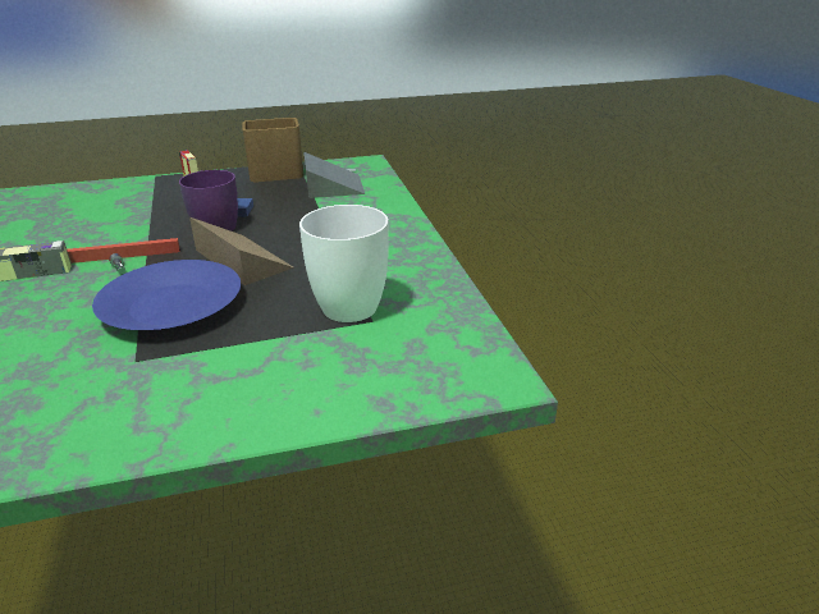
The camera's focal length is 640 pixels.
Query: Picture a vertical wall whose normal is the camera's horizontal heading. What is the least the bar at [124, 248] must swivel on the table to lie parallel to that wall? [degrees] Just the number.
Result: 13
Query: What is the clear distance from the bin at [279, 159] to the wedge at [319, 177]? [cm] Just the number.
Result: 0.9
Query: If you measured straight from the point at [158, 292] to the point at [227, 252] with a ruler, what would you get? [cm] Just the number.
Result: 9.3
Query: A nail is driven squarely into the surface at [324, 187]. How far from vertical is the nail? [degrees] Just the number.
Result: 90
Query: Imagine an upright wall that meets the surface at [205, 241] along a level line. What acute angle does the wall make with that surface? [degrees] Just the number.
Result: 0
